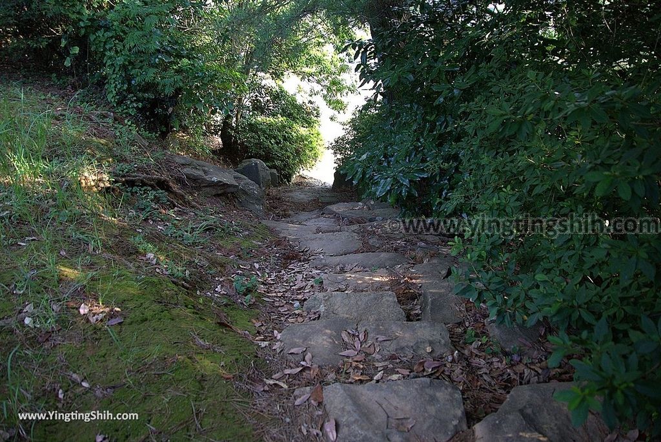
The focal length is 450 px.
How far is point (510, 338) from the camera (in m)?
2.67
